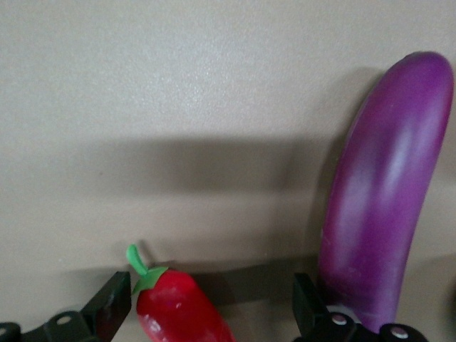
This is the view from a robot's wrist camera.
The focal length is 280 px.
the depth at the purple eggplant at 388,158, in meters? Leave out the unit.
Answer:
0.11
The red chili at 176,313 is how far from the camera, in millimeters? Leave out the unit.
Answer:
131
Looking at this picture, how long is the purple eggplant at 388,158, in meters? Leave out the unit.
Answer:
0.12
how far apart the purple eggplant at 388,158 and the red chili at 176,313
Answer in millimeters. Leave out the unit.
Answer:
118
